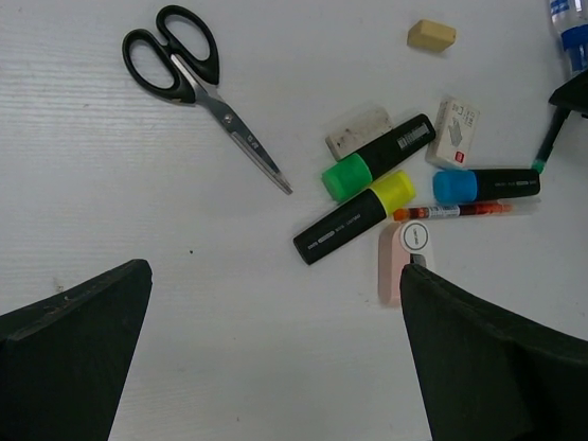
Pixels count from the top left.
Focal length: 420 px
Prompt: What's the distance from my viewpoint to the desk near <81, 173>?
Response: 27.6 centimeters.

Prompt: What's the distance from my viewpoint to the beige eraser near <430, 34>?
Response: 33.1 centimeters.

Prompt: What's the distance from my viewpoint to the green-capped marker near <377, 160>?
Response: 32.2 centimeters.

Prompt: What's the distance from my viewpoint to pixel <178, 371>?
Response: 29.0 centimeters.

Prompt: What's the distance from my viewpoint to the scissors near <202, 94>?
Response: 29.6 centimeters.

